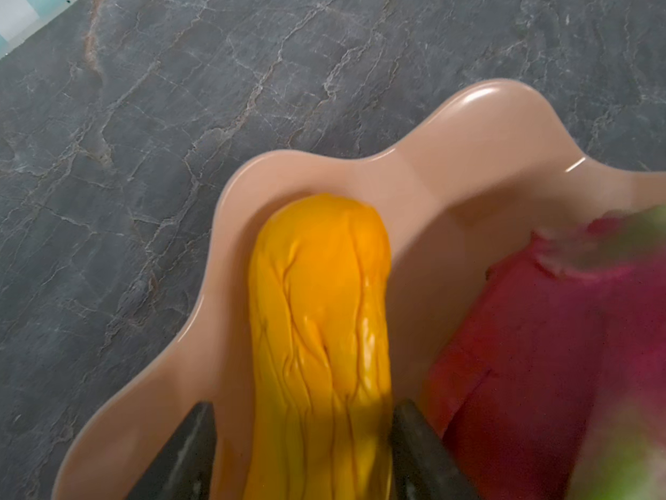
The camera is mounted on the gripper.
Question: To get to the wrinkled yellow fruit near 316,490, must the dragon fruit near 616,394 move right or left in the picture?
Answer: left

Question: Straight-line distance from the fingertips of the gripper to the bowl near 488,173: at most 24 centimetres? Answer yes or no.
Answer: yes

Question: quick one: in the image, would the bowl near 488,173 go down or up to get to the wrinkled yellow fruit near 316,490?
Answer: down

